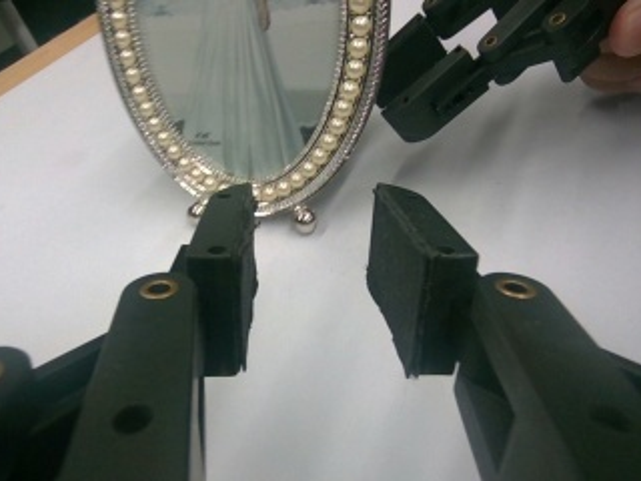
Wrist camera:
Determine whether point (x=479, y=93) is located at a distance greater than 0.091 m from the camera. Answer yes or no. Yes.
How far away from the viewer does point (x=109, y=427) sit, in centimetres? 5 cm.
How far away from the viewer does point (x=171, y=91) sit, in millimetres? 200 mm.
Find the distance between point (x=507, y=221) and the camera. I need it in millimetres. 211 mm.
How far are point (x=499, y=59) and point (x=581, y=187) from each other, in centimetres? 8 cm.
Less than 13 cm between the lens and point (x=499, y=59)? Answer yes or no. No.
